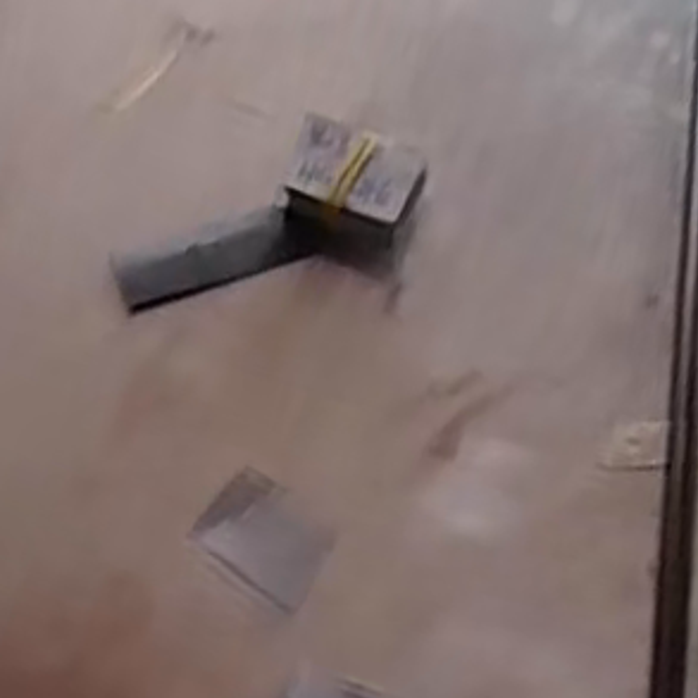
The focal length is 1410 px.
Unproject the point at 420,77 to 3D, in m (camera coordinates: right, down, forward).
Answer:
(0.032, -0.125, 0.657)

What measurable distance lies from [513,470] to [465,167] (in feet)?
0.476

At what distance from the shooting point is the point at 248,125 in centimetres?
64.3

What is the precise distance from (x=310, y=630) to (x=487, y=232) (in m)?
0.193

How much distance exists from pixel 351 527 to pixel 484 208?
160 mm

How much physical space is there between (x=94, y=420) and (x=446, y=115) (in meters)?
0.214

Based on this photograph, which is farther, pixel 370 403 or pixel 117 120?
pixel 117 120

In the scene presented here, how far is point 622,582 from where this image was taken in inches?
21.79

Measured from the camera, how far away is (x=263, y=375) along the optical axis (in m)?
0.588

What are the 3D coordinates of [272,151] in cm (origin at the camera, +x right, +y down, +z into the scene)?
(-3.5, -8.9, 63.7)

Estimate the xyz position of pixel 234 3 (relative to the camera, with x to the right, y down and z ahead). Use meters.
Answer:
(-0.055, -0.165, 0.678)

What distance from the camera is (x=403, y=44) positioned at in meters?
0.665

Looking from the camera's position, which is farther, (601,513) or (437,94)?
(437,94)

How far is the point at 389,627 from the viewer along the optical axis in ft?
1.773

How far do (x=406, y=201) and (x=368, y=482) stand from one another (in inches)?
4.73

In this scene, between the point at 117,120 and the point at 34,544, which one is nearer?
the point at 34,544

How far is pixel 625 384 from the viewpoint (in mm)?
590

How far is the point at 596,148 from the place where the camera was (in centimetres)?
64.0

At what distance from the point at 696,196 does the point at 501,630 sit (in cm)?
21.5

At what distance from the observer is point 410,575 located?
551 mm

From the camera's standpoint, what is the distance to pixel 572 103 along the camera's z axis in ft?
2.134
